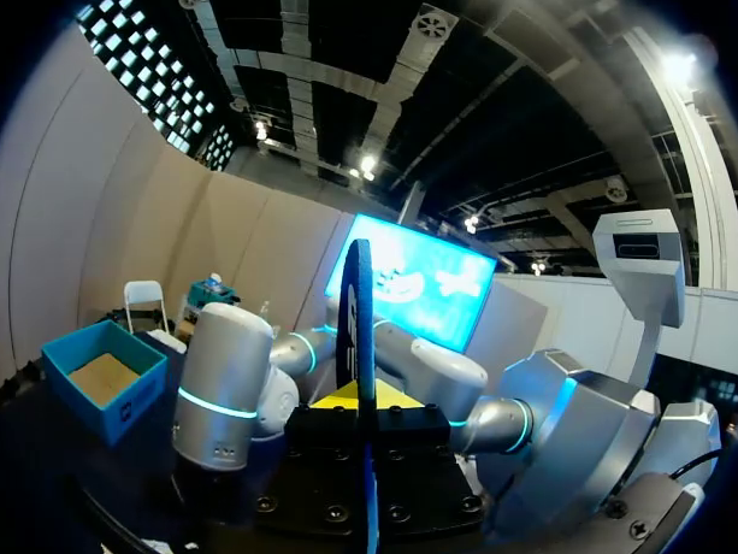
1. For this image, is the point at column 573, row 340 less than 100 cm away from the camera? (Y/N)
N
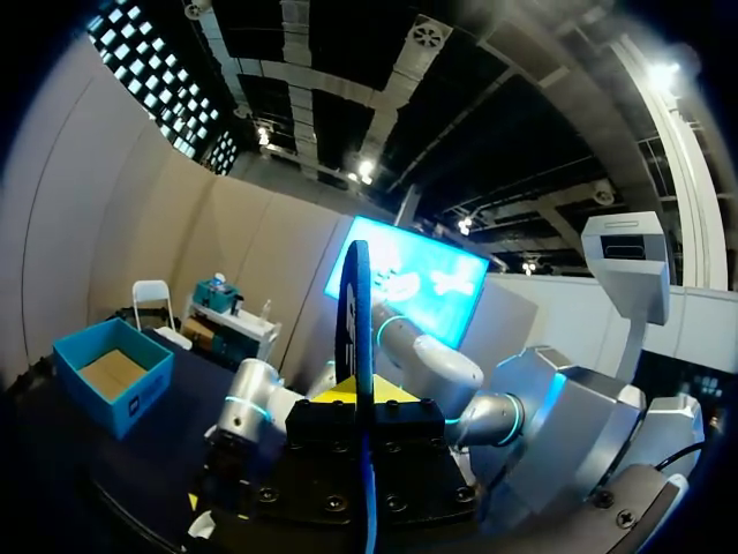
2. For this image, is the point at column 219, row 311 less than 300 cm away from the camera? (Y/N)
Y
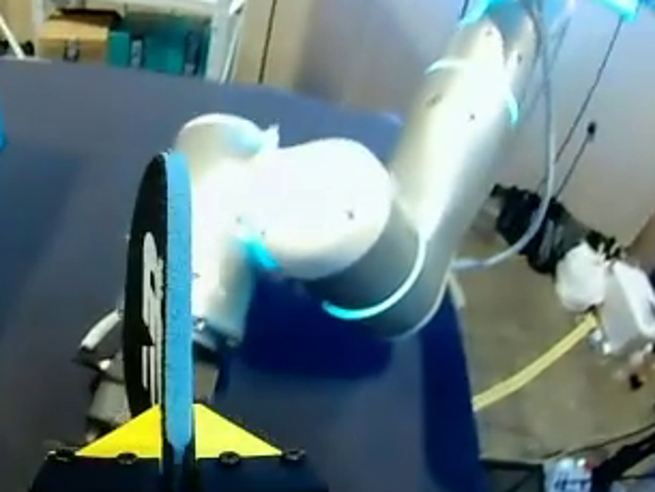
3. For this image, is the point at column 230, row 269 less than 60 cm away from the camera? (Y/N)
Y
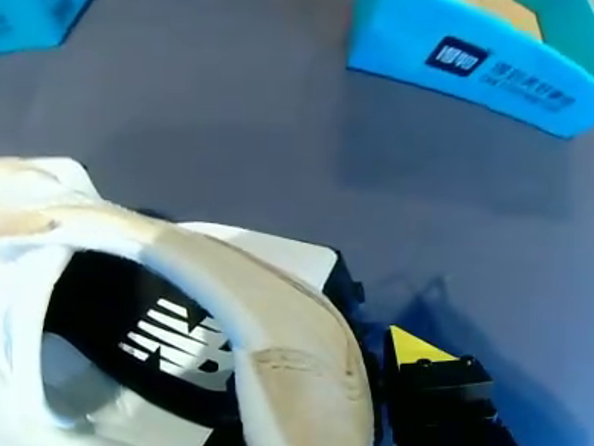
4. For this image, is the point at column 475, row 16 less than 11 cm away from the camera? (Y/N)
N
